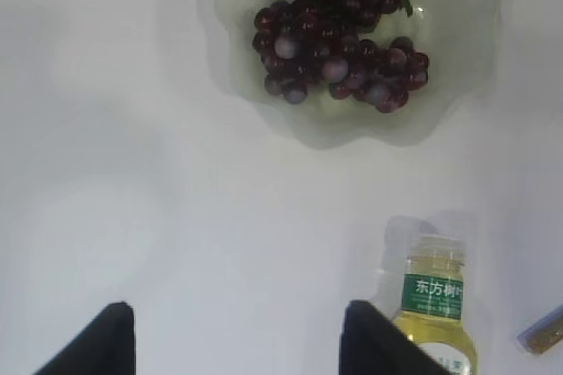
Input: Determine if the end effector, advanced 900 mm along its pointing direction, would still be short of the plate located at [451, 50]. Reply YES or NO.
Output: NO.
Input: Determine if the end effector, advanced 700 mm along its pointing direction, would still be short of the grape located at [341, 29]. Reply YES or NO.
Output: NO.
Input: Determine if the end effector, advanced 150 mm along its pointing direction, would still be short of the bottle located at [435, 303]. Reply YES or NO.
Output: YES.
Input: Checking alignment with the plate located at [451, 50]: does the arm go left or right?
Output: Should be right.
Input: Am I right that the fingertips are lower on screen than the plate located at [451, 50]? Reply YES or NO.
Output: YES.
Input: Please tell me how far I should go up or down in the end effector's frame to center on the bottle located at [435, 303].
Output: Shift 133 mm down.
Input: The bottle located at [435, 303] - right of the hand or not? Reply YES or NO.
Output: YES.
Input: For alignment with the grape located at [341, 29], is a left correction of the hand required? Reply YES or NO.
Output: NO.
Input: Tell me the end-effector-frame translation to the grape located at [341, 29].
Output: Shift 82 mm right, 45 mm up and 324 mm forward.
